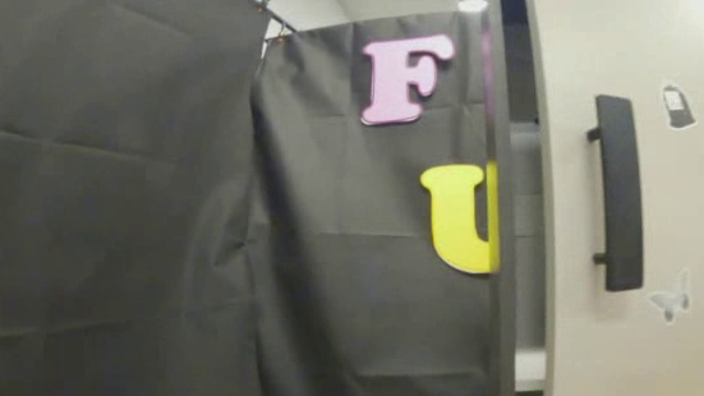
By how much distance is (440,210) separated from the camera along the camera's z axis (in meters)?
1.005

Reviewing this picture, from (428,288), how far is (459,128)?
0.492 meters

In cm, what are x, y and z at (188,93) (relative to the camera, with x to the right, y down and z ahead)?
(-44.1, -30.9, 98.7)

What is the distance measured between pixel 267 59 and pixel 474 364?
3.962 ft

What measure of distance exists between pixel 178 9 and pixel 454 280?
111.0cm

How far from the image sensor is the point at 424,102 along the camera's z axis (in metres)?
1.122

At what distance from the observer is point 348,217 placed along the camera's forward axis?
1.045 metres

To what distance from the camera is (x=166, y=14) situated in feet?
3.017

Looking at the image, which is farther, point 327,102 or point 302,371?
point 327,102

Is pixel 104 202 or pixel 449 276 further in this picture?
pixel 449 276

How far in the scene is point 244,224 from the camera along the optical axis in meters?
1.077

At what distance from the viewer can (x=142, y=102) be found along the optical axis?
850 millimetres

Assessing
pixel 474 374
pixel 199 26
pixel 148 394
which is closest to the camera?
pixel 148 394

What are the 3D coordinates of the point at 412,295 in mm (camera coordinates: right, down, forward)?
(138, 264, 940)

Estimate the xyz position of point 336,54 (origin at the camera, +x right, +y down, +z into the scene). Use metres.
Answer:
(-0.071, -0.530, 1.267)

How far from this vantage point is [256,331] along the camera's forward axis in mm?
1005

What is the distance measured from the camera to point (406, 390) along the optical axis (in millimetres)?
867

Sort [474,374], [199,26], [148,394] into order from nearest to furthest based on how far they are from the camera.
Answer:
[148,394], [474,374], [199,26]

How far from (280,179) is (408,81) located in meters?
0.489

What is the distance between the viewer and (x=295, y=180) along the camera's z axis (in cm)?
111.2

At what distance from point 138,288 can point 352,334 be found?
51.5 centimetres

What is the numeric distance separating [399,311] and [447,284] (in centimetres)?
13.8

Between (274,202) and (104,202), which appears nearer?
(104,202)
